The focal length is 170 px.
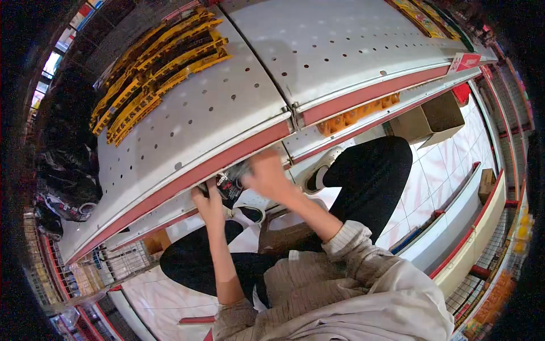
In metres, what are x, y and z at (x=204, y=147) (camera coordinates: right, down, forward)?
(-0.063, -0.025, 0.151)

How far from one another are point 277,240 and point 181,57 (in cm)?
57.9

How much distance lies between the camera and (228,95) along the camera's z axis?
153 mm

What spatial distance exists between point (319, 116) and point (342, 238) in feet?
0.896

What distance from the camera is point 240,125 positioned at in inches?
5.91

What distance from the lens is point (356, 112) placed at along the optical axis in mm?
381

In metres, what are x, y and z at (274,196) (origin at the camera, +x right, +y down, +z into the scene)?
(0.002, 0.043, 0.334)

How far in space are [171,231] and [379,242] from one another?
1.258 metres

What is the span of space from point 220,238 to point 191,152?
0.216 metres

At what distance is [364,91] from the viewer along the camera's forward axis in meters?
0.155

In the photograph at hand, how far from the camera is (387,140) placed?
0.414 meters

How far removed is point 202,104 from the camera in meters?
0.154

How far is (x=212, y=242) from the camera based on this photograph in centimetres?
31.0

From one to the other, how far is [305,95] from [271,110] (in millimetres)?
35

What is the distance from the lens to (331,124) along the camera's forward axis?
395 millimetres

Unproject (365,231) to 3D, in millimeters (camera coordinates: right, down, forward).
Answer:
(208, 129, 338)

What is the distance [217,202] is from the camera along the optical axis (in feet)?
1.009

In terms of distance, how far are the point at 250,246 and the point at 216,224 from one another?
0.640 m
